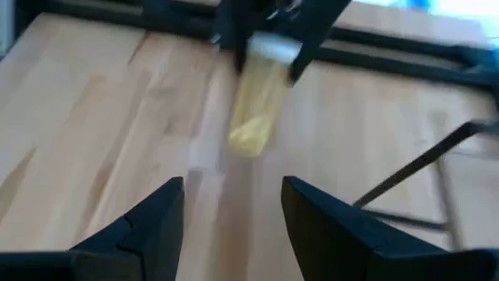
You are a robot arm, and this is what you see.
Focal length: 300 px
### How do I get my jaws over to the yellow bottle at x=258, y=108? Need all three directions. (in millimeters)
15 mm right / 14 mm up / 56 mm forward

